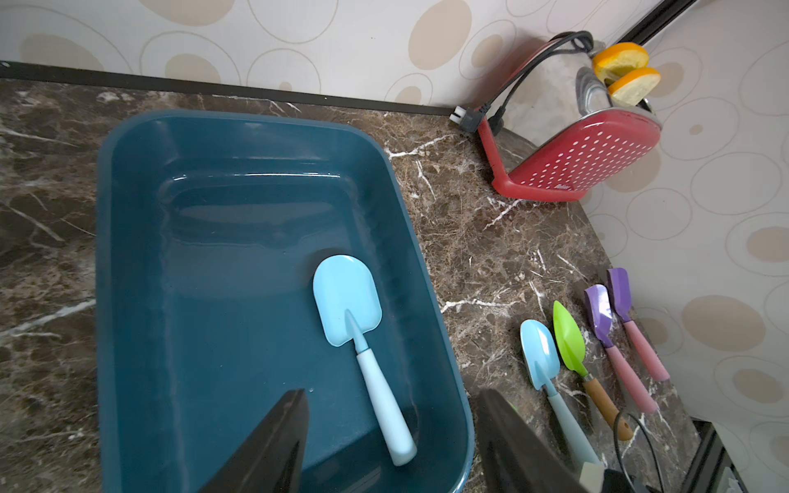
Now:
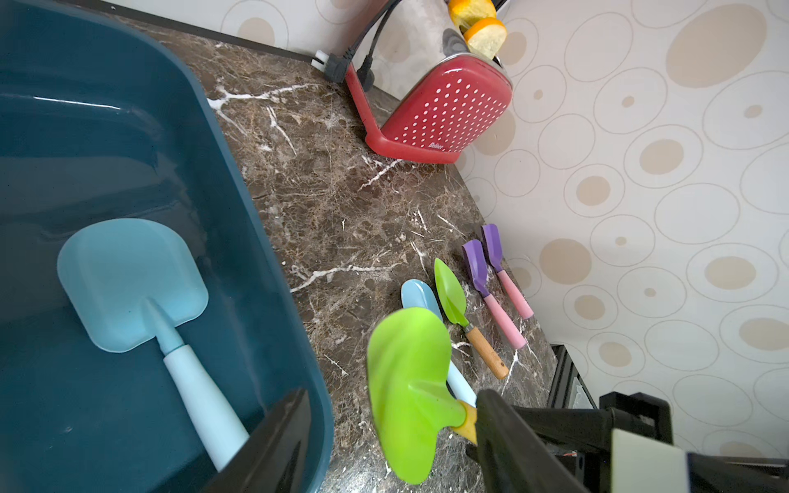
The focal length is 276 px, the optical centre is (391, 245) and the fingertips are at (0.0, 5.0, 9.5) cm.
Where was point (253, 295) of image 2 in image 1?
[413, 318]
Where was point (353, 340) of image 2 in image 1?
[475, 367]
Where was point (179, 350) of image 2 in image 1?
[366, 352]
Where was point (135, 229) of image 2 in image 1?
[347, 263]
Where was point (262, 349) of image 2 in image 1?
[413, 361]
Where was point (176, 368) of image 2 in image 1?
[365, 364]
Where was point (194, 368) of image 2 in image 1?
[375, 367]
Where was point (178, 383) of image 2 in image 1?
[365, 374]
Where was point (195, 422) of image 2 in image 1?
[374, 405]
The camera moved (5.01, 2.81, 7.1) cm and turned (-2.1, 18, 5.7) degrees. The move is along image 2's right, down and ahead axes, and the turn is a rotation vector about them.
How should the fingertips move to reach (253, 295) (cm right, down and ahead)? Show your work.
Match in image 1: (413, 318)
Lens distortion: small
With the camera's turn undone = (413, 318) rotated by (2.1, -18, -5.7) degrees = (332, 310)
Parallax in x = 332 - 253 = 79 px
Pixels from centre = 332 - 391 = -59 px
Depth = (focal length * move right - pixels from centre * move ahead) / parallax = (276 * 5.01 - (-59) * 7.1) / 79 = (1382.76 - (-418.9)) / 79 = 1801.66 / 79 = 22.8 cm
Right of the camera: about -11.4 cm
Down from the camera: about 3.8 cm
From the fingertips = (right, down, depth) - fingertips = (-11.4, 3.8, 22.8) - (0.0, 5.0, 9.5) = (-11.4, -1.2, 13.3) cm
Between the fingers? no
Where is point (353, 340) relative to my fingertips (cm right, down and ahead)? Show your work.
Match in image 1: (475, 367)
Lens distortion: small
With the camera's turn undone = (475, 367) rotated by (2.1, -18, -5.7) degrees = (396, 345)
Parallax in x = 396 - 353 = 43 px
Pixels from centre = 396 - 391 = 5 px
Depth = (focal length * move right - pixels from centre * move ahead) / parallax = (276 * 5.01 - 5 * 7.1) / 43 = (1382.76 - 35.5) / 43 = 1347.26 / 43 = 31.3 cm
Right of the camera: about -4.3 cm
Down from the camera: about 10.0 cm
From the fingertips = (right, down, depth) - fingertips = (-4.3, 10.0, 31.3) - (0.0, 5.0, 9.5) = (-4.3, 5.0, 21.8) cm
Between the fingers? no
